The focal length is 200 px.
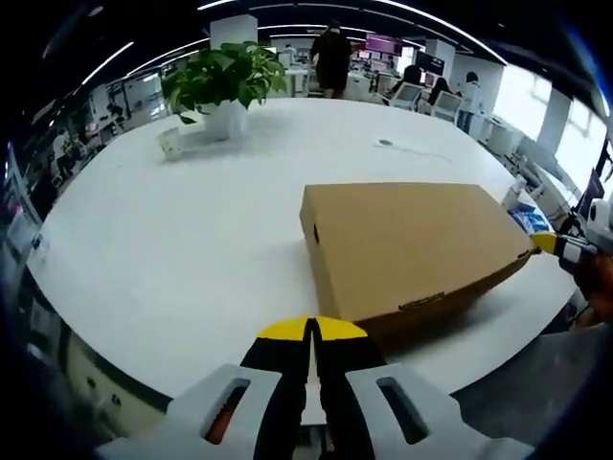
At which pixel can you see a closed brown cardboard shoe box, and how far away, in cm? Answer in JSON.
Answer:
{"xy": [407, 244], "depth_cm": 15.7}

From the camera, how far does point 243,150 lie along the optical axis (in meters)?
0.469

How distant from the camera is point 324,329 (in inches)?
3.61

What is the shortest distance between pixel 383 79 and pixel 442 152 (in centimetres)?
313.7

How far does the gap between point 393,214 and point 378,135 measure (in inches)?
19.70

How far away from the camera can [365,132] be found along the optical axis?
58.4cm

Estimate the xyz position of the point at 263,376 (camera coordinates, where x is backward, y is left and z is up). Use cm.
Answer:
(-5.7, 1.8, -5.3)

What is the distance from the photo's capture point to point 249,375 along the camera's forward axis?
5.6cm

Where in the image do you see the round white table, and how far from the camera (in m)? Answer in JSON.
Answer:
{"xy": [172, 230], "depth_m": 0.286}

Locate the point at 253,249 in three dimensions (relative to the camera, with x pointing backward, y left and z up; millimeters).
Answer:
(-270, 84, -29)

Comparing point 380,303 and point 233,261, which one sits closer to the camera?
point 380,303

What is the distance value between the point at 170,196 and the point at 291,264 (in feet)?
1.006

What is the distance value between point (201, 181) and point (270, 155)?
17.0 centimetres

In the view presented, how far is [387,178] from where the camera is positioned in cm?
40.3

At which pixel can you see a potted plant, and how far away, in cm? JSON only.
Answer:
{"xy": [221, 87], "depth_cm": 36.5}

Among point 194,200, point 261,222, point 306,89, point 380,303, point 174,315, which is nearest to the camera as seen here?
point 380,303

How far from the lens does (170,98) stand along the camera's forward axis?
333mm

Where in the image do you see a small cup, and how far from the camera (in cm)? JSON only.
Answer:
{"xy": [170, 143], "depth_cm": 41.9}

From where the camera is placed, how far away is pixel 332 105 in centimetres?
81.4

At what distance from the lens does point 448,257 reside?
0.148 metres

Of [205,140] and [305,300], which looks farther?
[205,140]
